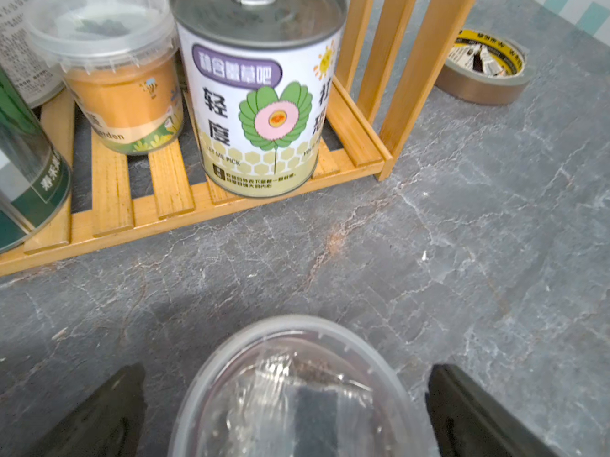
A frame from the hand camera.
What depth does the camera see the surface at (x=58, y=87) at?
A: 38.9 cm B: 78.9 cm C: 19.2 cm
C: 19.2 cm

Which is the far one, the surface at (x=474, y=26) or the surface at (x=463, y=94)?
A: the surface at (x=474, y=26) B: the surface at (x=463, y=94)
A: the surface at (x=474, y=26)

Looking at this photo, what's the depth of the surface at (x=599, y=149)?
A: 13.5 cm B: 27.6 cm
B: 27.6 cm

